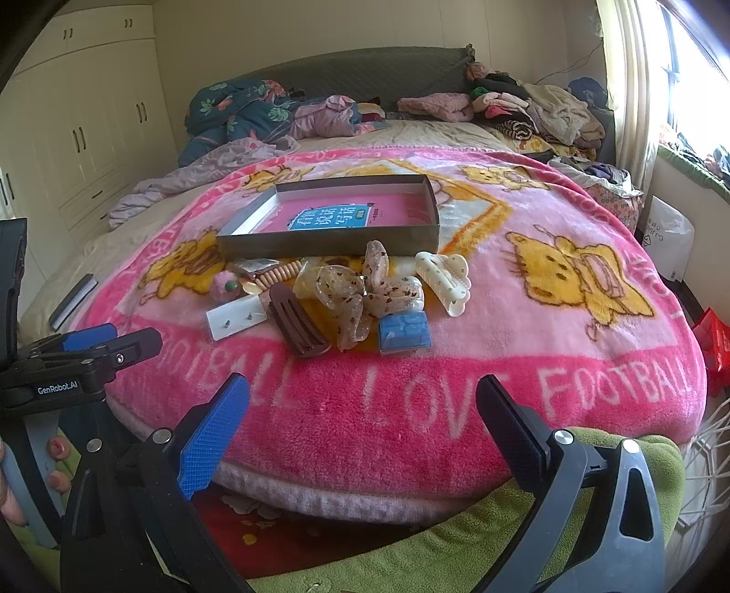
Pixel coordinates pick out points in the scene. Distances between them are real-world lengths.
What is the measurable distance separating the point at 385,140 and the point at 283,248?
3.016ft

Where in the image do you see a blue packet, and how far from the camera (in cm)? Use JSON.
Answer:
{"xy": [404, 333], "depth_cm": 22.7}

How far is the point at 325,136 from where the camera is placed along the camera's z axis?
4.122 feet

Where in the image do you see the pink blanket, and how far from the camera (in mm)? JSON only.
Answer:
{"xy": [524, 328], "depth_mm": 233}

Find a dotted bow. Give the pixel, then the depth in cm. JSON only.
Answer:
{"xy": [365, 291], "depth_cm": 26.0}

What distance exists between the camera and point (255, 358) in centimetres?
25.1

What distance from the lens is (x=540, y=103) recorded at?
1162 millimetres

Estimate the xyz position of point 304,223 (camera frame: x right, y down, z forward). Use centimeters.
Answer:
(-9.2, -12.1, 42.9)

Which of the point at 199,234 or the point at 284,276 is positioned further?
the point at 199,234

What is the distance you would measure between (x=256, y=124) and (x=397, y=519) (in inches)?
61.82

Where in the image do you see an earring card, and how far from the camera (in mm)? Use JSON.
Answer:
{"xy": [235, 318], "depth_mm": 279}

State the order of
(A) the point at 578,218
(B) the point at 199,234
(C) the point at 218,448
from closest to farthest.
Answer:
(C) the point at 218,448 → (A) the point at 578,218 → (B) the point at 199,234

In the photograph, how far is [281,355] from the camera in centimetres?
25.1

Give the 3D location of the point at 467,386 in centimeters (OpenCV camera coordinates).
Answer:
(8.3, 6.9, 20.4)

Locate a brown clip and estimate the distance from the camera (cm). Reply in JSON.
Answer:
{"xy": [298, 328], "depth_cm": 26.2}

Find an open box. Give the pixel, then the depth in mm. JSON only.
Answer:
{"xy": [328, 245], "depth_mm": 337}

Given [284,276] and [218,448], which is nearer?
[218,448]

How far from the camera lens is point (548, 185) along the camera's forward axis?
49.9 cm

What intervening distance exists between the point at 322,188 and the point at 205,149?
1120mm

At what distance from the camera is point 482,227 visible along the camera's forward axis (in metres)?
0.368

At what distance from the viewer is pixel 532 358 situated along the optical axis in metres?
0.209

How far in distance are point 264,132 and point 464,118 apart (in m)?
1.219

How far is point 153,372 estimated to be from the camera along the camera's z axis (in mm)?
250
